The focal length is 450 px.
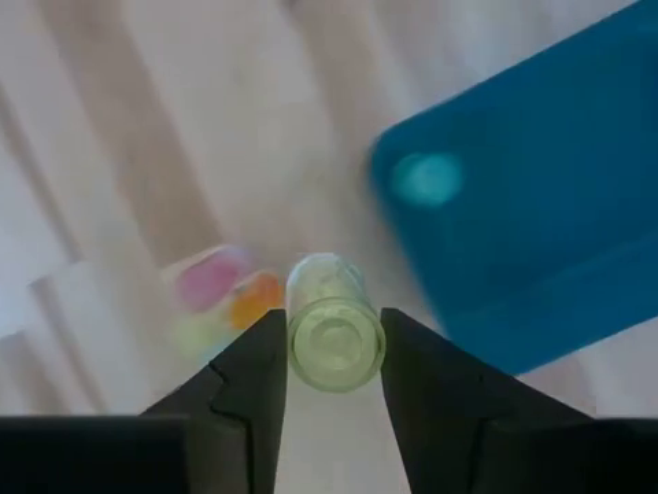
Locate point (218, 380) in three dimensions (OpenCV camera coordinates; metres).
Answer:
(-0.017, 0.021, 0.068)

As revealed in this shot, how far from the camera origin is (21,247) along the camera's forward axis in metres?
0.272

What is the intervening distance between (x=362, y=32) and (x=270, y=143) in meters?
0.080

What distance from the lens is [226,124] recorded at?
0.858 feet

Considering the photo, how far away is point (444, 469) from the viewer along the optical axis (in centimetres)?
7.3

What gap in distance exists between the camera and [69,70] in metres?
0.259

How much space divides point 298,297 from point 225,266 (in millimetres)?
165

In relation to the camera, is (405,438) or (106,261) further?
(106,261)

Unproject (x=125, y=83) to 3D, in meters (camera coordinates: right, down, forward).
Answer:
(-0.122, -0.099, 0.259)

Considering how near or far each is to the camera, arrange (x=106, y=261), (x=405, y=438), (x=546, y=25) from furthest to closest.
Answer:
(x=106, y=261), (x=546, y=25), (x=405, y=438)

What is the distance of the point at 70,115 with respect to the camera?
0.262 m

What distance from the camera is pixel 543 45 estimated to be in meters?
0.254

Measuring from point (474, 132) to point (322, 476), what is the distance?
23.3 centimetres

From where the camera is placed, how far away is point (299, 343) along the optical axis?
9.9 centimetres

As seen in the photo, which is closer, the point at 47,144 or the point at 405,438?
the point at 405,438

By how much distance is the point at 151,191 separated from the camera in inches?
10.52

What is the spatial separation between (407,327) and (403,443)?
2.3 cm

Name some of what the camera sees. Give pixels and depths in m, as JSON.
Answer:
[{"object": "pale translucent yellow-green pill bottle", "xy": [333, 336], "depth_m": 0.099}]
